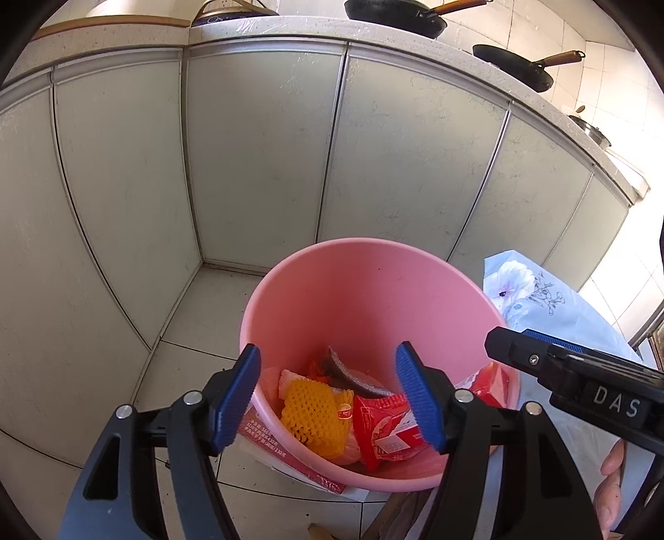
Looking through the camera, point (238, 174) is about 22.7 inches away.
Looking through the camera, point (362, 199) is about 24.0 inches away.
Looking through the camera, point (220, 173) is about 22.6 inches away.
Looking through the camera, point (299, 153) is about 21.2 inches away.
